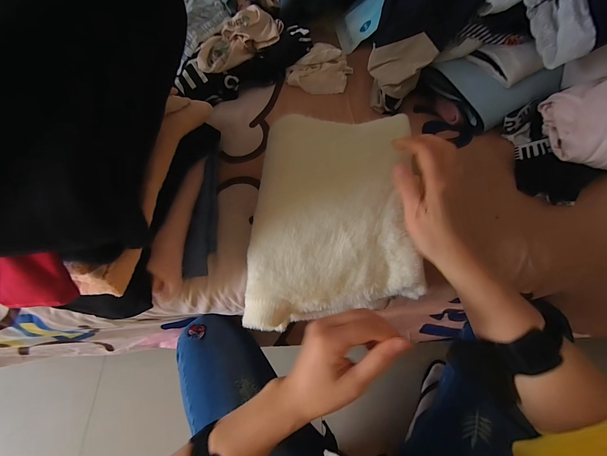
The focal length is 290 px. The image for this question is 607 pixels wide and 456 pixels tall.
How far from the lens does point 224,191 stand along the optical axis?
1.544ft

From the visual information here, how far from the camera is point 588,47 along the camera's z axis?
0.397m

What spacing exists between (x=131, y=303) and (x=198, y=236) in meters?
0.117

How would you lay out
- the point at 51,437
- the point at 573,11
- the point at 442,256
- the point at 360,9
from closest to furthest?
the point at 442,256 < the point at 573,11 < the point at 360,9 < the point at 51,437

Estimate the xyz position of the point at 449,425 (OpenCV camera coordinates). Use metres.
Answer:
(0.216, 0.292, 0.434)

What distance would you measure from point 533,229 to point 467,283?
197mm

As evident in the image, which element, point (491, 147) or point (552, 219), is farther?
point (491, 147)

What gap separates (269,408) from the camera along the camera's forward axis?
279 millimetres

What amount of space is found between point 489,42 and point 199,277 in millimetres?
578

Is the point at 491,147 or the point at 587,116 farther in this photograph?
the point at 491,147

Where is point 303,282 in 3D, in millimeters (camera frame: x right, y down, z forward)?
(0, 64, 346)

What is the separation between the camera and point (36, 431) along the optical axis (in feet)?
3.467

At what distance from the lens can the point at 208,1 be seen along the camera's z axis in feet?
1.966

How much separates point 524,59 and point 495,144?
0.422ft

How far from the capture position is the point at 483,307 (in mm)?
293

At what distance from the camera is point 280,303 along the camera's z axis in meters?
0.345

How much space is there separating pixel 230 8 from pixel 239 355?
0.683 meters

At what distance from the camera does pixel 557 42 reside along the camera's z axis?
15.90 inches

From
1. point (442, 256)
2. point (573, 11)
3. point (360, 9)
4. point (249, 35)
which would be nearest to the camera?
point (442, 256)

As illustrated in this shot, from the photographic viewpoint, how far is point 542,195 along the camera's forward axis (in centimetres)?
42.2

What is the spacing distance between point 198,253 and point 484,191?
0.427m

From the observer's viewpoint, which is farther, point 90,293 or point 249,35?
point 249,35

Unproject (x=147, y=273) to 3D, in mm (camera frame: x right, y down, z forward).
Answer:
(-194, 57, 365)
